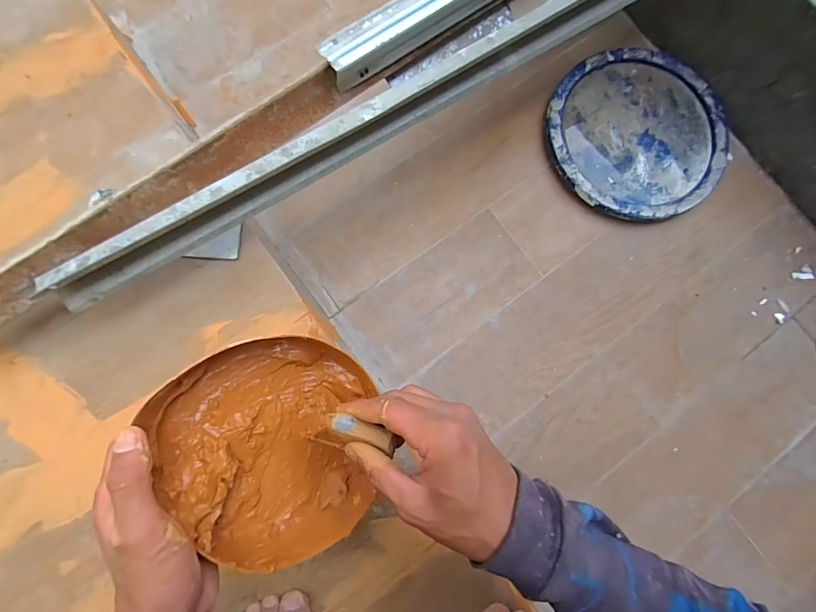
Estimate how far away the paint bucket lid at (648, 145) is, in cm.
64.3
